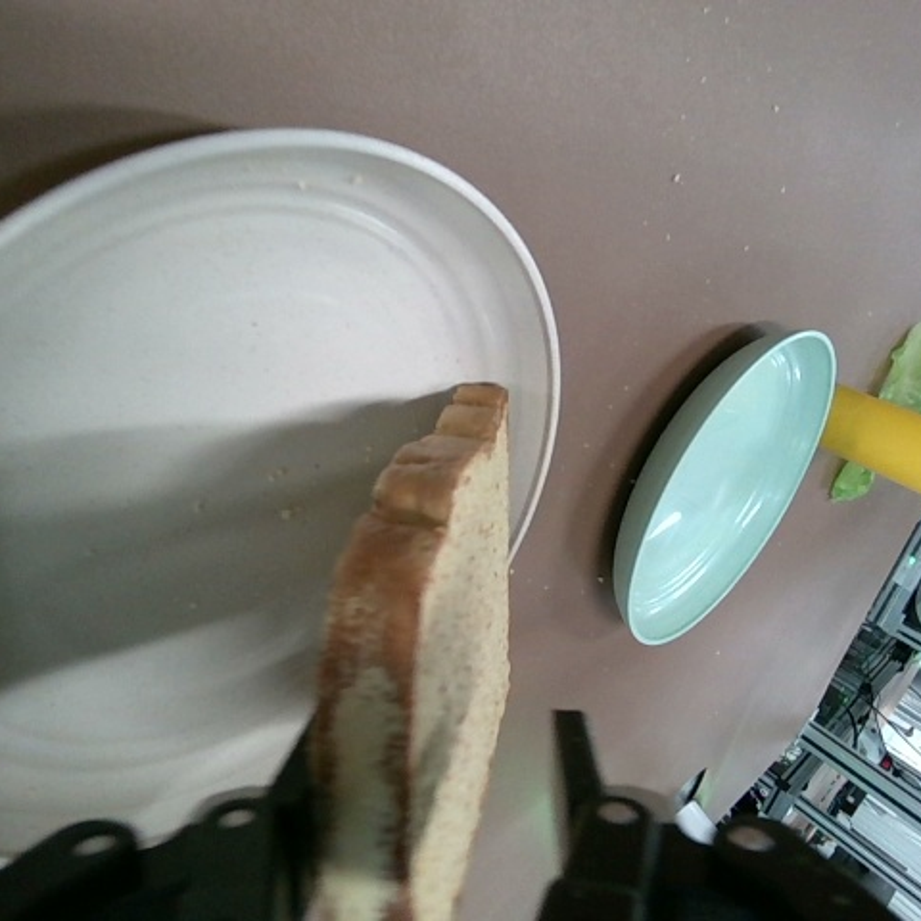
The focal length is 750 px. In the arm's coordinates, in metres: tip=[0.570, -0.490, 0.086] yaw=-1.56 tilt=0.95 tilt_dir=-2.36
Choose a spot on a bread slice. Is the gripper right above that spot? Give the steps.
Bread slice: at (415, 666)
Where the gripper would land: (449, 749)
Gap right in the picture: about -0.013 m
Gap up in the picture: about 0.058 m
Picture right, in the arm's axes = (cos(yaw), sin(yaw)) = (cos(-1.56), sin(-1.56)) = (0.011, -1.000)
Picture up, in the arm's axes = (-sin(yaw), cos(yaw)) = (1.000, 0.011)
Move = gap right * picture right + gap up * picture up = -0.013 * (0.011, -1.000) + 0.058 * (1.000, 0.011) = (0.058, 0.014) m
New position = tip + move = (0.570, -0.490) + (0.058, 0.014) = (0.628, -0.476) m
Distance to move = sqrt(0.058^2 + 0.014^2) = 0.060 m
Lined up (within 0.02 m)? 0.060 >= 0.02, so no
